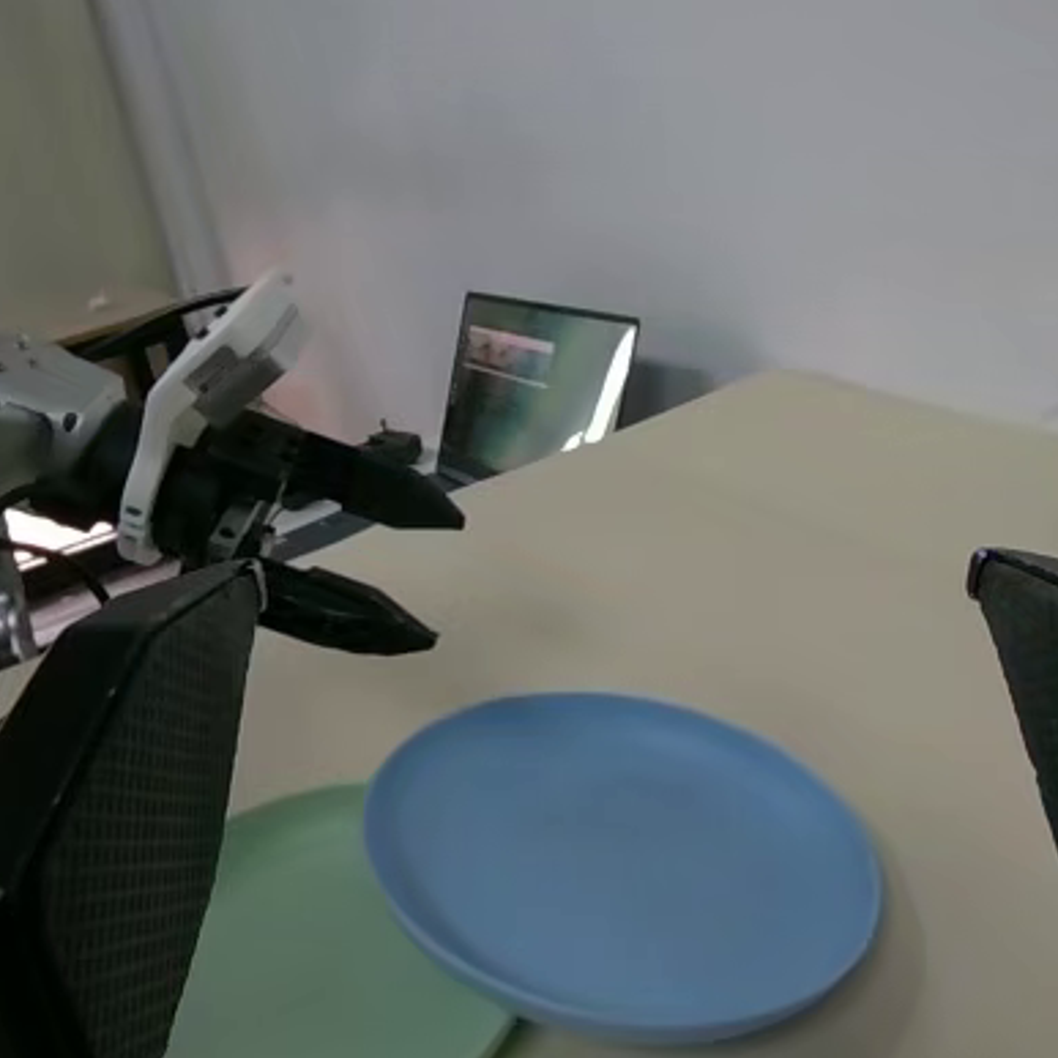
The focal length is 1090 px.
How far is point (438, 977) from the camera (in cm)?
37.8
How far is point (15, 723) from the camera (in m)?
0.069
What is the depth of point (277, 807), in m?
0.484
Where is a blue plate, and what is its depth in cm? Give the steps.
Pixel: (616, 862)
Edge pixels: (366, 803), (873, 930)
Span in the image = √((873 - 366)² + (930 - 803)²) = 523 px
True span ≈ 18.5 cm
Depth = focal length × true span / span in the image = 1090 × 18.5 / 523 = 38.6 cm
